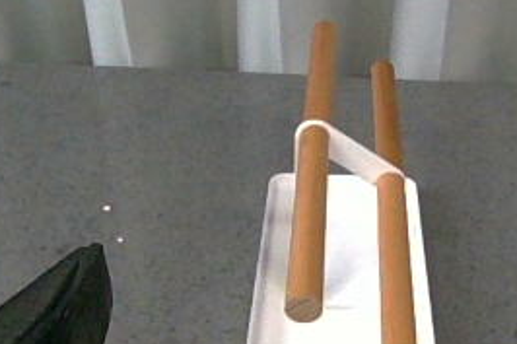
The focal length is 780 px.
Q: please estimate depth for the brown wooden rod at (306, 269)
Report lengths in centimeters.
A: 31.0
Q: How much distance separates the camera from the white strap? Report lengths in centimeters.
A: 40.7
